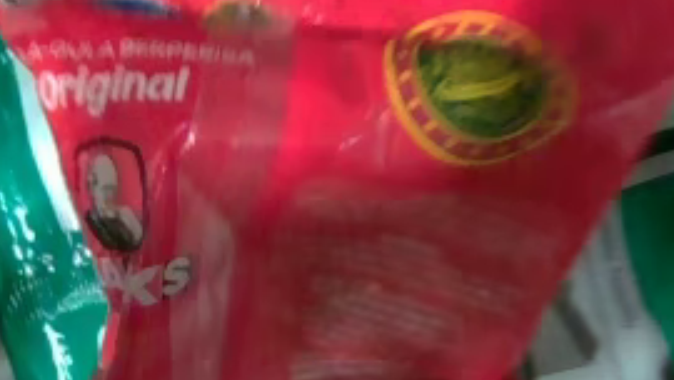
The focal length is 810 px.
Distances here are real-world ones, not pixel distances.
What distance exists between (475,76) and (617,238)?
6.1 centimetres

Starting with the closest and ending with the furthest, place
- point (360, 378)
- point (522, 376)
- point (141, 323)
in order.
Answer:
point (141, 323) < point (360, 378) < point (522, 376)

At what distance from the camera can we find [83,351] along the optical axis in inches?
6.35

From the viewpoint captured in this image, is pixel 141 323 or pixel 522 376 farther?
pixel 522 376

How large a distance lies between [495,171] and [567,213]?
0.053 feet

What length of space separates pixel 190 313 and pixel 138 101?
33 millimetres

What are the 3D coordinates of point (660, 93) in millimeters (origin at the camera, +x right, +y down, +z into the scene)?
(52, -16, 133)

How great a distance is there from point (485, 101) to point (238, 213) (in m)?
0.042

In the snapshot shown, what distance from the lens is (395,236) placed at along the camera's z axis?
13.3cm

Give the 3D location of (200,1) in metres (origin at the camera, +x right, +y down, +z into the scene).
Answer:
(-0.021, -0.029, 0.125)

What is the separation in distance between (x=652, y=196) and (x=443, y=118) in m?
0.065

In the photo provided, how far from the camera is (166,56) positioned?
4.73 inches

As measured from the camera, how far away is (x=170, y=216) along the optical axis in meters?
0.119

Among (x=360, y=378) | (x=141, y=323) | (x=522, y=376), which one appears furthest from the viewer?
(x=522, y=376)

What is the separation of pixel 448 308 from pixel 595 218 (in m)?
0.029

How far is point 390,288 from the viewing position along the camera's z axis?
5.38 inches

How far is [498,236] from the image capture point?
0.449ft

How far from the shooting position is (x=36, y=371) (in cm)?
16.1

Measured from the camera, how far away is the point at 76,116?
4.62 inches

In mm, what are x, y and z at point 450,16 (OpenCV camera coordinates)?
(18, -27, 128)

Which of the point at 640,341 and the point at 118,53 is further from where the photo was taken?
the point at 640,341

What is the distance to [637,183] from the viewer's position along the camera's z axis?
0.169 meters
